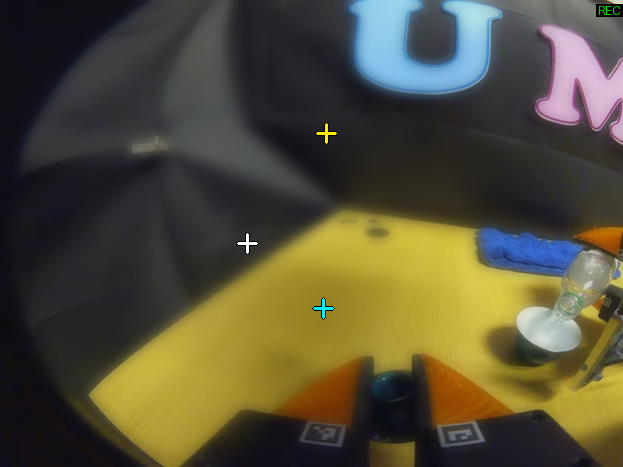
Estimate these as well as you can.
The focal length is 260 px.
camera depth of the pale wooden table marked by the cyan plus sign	30.5 centimeters
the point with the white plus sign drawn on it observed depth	71.9 centimeters
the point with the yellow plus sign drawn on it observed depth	57.1 centimeters
